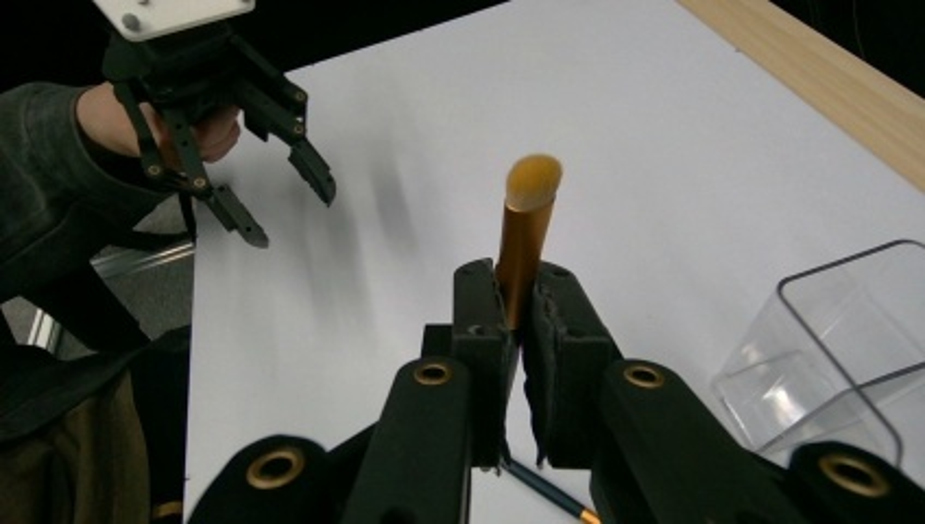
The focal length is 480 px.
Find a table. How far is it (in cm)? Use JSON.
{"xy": [295, 212], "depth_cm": 40.0}
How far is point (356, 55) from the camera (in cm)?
52.2
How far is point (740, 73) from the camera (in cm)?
40.4
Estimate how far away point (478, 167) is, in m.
0.39
